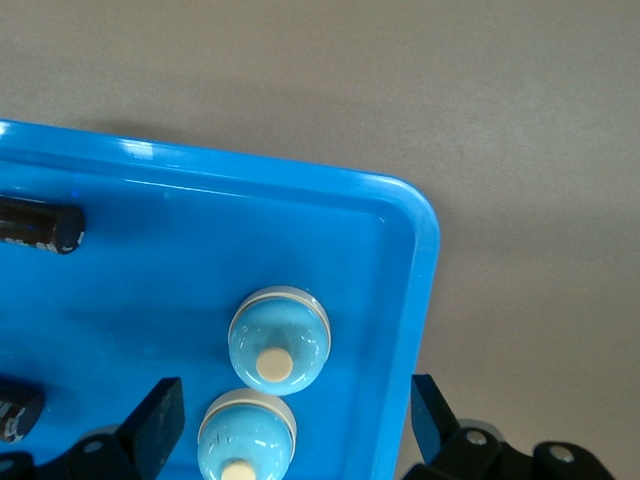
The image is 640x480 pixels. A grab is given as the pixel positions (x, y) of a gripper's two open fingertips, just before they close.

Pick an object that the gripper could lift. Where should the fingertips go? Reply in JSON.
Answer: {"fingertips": [[212, 321], [343, 348]]}

